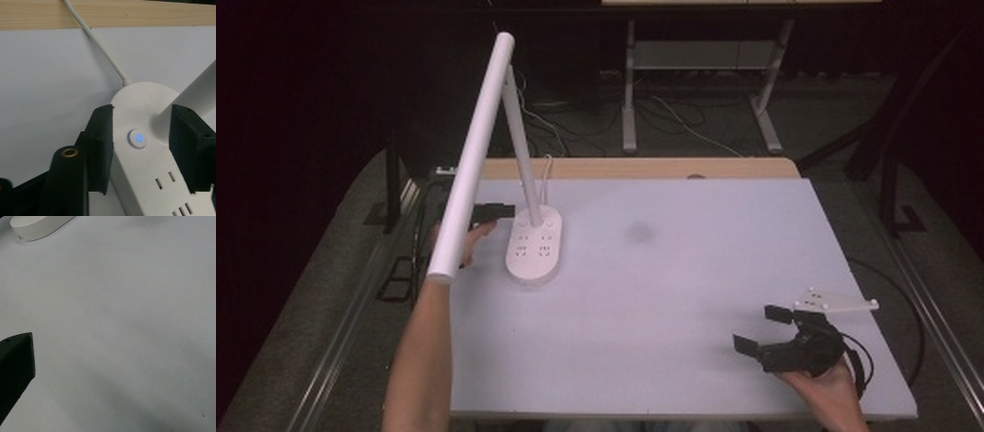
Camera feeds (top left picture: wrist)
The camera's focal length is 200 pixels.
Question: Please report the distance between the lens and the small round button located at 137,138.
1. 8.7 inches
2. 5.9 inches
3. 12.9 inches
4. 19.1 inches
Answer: 2

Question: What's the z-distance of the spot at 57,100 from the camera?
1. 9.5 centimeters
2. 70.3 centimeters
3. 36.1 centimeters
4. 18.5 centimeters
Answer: 4

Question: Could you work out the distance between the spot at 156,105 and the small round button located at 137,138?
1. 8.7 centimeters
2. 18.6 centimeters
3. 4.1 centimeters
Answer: 3

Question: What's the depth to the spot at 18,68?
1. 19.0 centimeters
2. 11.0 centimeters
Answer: 1

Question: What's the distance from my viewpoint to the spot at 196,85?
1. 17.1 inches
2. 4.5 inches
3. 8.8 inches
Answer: 2

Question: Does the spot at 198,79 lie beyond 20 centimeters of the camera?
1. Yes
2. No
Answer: 2

